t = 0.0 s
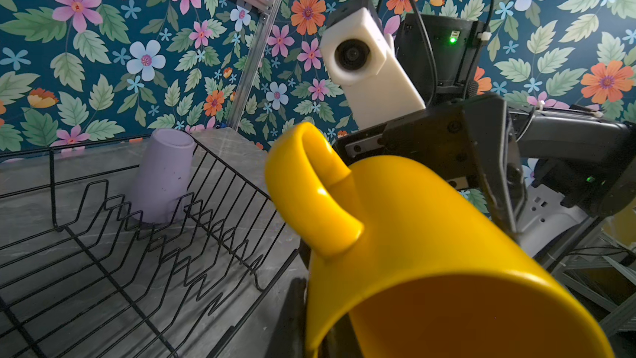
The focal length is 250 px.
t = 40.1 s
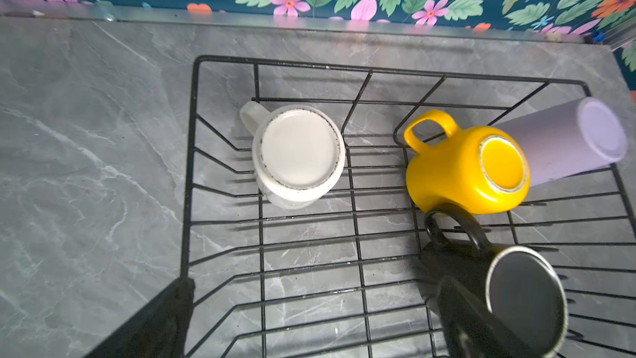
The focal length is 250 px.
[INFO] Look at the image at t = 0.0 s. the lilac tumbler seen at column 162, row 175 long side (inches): 6.0
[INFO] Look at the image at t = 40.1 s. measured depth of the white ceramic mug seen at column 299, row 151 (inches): 8.4
